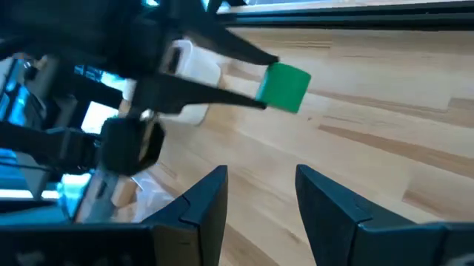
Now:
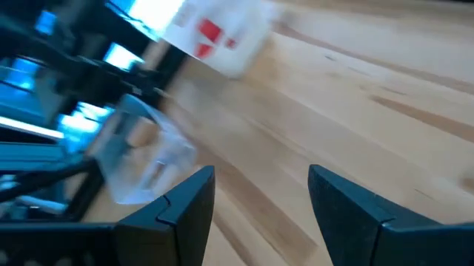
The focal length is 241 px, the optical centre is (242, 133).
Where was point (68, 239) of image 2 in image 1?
on the gripper
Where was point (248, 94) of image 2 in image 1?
[212, 138]
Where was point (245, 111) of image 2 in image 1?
[213, 155]
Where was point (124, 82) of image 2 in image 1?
[96, 147]
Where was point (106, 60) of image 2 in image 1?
[81, 120]
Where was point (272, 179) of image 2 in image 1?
[248, 220]
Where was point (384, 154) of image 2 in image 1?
[339, 181]
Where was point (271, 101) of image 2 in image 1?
[234, 142]
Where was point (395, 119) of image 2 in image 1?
[342, 145]
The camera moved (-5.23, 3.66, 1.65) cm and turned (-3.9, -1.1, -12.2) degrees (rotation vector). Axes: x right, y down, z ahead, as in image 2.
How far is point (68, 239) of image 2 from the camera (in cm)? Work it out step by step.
In image 1: it moves with the camera, so can't triangulate
Depth by eye ≈ 3.6 cm
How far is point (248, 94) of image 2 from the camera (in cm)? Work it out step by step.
In image 1: (212, 138)
Lens distortion: small
Without the rotation = (212, 138) rotated by (3.9, 1.1, 12.2) degrees = (218, 116)
Disparity in x = 218 − 248 = -30 px
Pixels from centre = 218 − 242 = -24 px
Depth = (focal length × move right − pixels from centre × move ahead) / disparity = (241 × (-5.23) − (-24) × 1.65) / (-30) = (-1260.43 − (-39.6)) / (-30) = -1220.83 / (-30) = 40.7 cm
